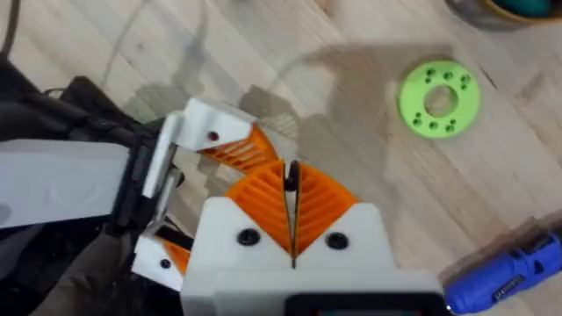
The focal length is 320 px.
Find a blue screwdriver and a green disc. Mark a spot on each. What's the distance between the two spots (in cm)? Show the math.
Blue screwdriver: pixel (522, 267), depth ≈ 38.8 cm
Green disc: pixel (443, 73), depth ≈ 36.0 cm
Gap across the image ≈ 25.3 cm
Depth gap = 38.8 − 36.0 = 2.8 cm
Straight-line distance = √(gap across the image² + depth gap²) = √(25.3² + 2.8²) = 25.5 cm
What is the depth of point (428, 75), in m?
0.367
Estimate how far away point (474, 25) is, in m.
0.362
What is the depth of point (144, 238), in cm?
28.2
